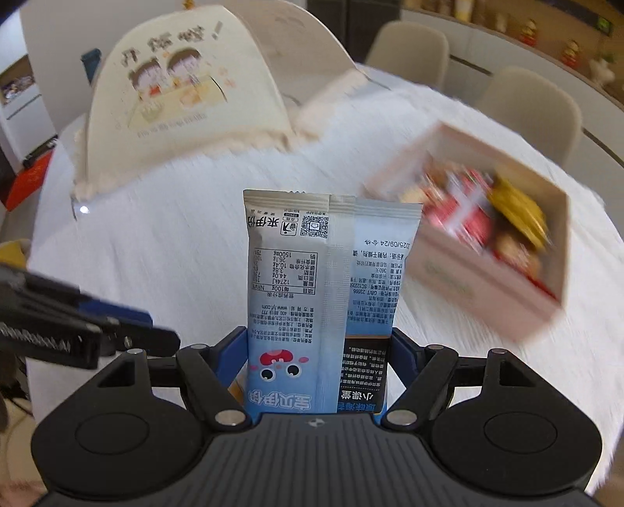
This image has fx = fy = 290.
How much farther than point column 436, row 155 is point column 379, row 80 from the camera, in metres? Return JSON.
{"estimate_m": 0.26}
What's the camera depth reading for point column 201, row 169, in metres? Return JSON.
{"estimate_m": 0.37}
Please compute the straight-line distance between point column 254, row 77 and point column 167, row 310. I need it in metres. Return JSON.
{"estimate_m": 0.34}
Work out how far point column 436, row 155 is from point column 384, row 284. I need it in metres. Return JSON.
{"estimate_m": 0.29}
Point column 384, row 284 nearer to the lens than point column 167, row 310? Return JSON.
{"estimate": true}
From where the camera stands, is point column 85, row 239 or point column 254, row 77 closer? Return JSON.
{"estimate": "point column 85, row 239"}
